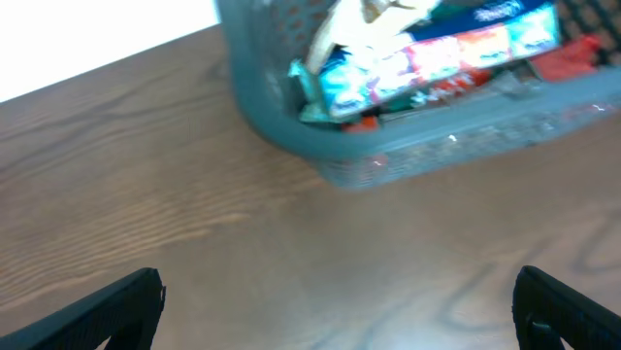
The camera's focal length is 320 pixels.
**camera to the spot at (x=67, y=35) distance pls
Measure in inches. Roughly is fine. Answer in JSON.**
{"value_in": 19}

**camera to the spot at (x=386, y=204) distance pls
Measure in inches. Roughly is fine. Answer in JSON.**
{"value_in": 18}

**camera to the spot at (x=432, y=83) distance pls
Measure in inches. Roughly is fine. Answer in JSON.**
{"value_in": 14}

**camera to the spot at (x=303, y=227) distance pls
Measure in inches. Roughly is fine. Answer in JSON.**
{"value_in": 18}

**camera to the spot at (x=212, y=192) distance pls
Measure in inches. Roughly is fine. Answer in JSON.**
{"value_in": 19}

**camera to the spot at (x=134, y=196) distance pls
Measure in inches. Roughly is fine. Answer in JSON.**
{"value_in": 19}

